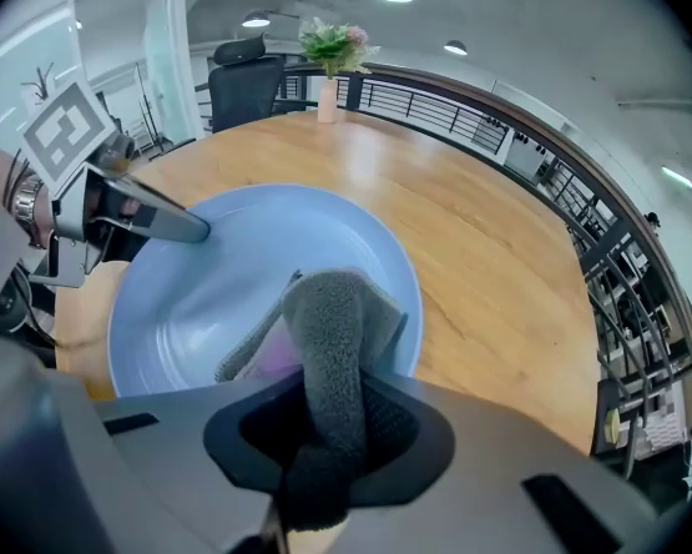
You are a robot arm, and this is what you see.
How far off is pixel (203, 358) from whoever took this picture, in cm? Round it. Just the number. 12
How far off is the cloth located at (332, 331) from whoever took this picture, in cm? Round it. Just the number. 9
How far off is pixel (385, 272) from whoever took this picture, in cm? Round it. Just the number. 16
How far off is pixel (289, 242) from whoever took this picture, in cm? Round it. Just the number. 18
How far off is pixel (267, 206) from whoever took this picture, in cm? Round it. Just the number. 19
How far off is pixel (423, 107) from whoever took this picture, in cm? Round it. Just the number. 353
